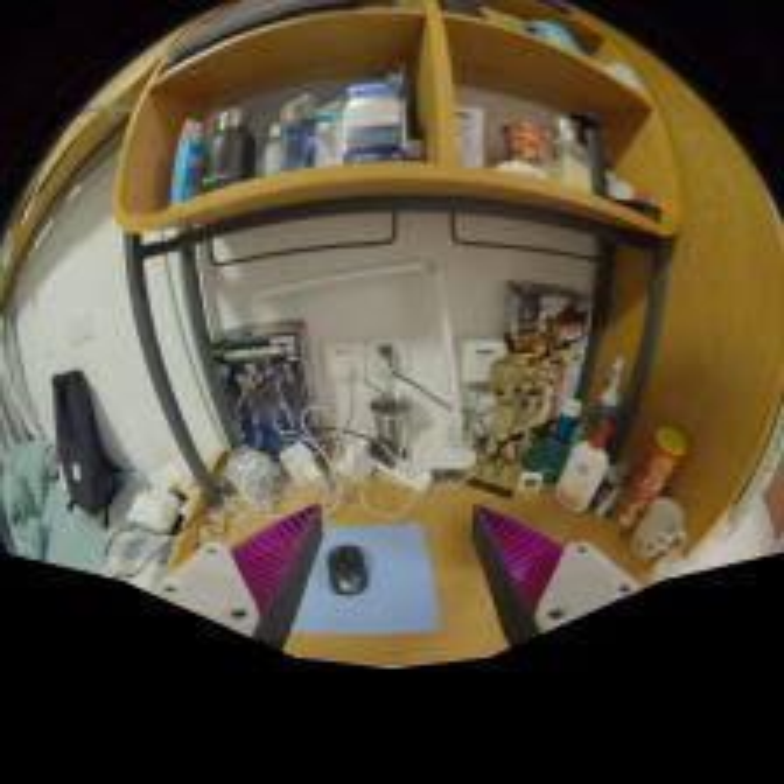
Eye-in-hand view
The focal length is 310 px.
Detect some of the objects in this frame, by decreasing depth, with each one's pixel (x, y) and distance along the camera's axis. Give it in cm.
1. white desk lamp: [432, 449]; 66.9 cm
2. gold robot figurine: [509, 421]; 59.3 cm
3. white power strip: [407, 474]; 58.6 cm
4. white bottle: [586, 467]; 45.2 cm
5. blue mouse pad: [400, 596]; 39.3 cm
6. black computer mouse: [348, 575]; 38.8 cm

